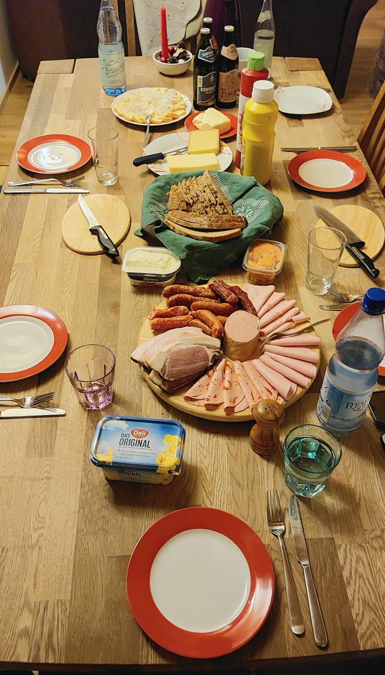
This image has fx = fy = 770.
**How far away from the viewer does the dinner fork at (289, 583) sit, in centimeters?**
109.8

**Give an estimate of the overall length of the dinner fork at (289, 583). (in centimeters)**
22.1

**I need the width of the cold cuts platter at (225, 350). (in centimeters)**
32.2

